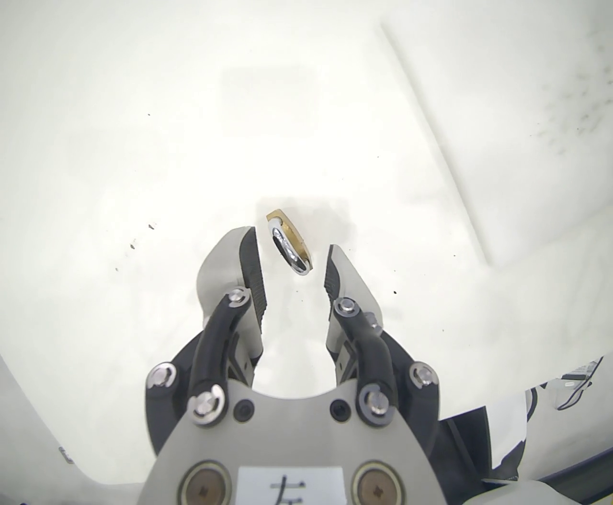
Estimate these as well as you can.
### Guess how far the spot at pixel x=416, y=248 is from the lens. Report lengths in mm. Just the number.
177

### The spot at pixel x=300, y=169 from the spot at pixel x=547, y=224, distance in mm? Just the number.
200

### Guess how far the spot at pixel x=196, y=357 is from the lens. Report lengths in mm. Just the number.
71

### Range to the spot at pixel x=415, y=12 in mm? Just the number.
141

